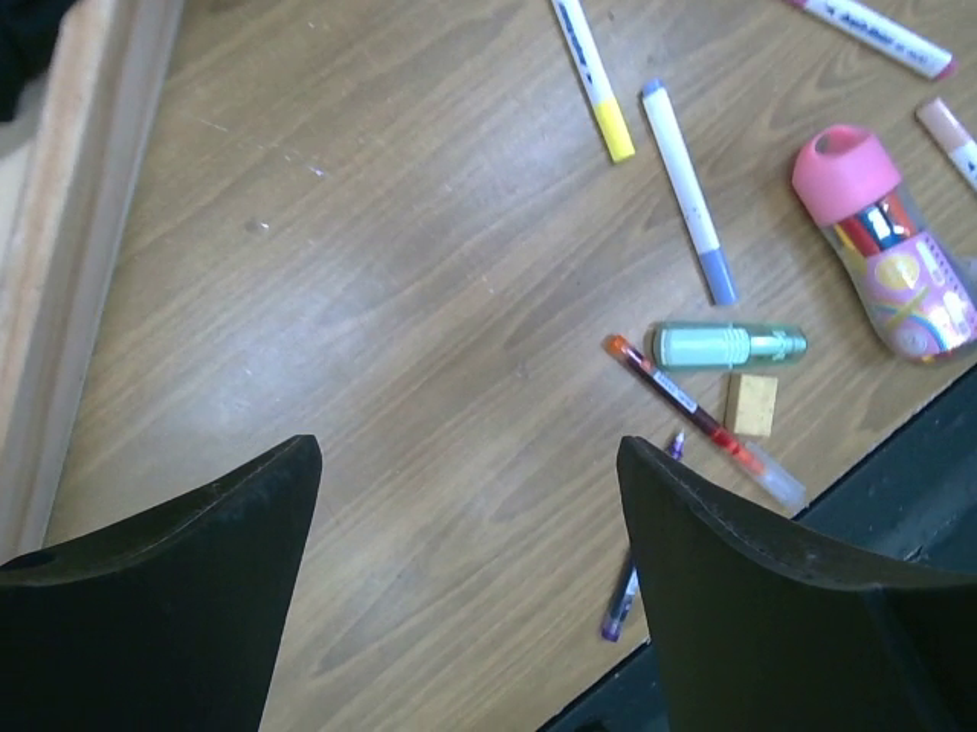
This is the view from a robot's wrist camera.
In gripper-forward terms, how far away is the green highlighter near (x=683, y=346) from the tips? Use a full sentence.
The forward distance from the fingertips along the tool axis to the green highlighter near (x=683, y=346) is 129 millimetres.

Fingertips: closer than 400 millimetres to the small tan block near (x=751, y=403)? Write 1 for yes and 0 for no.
1

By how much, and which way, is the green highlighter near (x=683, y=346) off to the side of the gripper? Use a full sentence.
The side offset from the fingertips to the green highlighter near (x=683, y=346) works out to 106 millimetres to the right.

